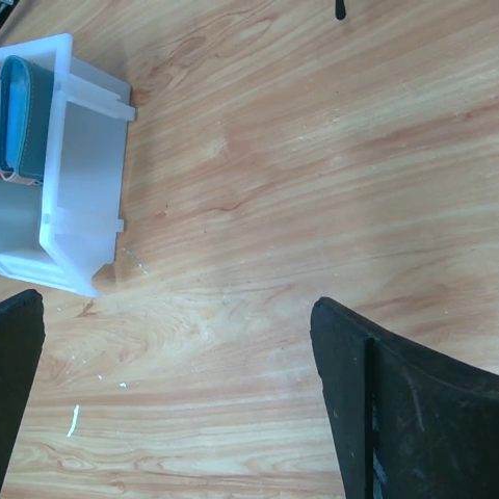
<question>which way sideways does the white bin at (68, 248) need to go in the picture to line up with the gripper?</question>
<answer>right</answer>
<question>Is the Euclidean distance from the gripper fingertips to the card holder at (25, 87) at most 30 centimeters? (Y/N)</question>
<answer>Y.</answer>
<question>relative to the white bin at (68, 248), is the card holder at (25, 87) down or up in the photo</question>
<answer>up</answer>
